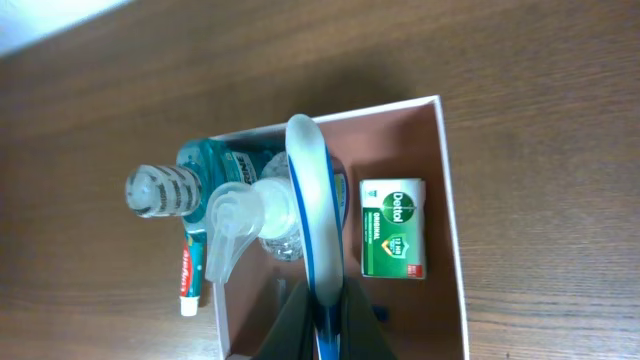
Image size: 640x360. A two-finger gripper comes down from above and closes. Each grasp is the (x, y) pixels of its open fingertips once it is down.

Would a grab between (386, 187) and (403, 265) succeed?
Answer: No

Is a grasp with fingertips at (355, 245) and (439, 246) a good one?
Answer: Yes

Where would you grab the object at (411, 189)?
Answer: [[356, 225], [437, 226]]

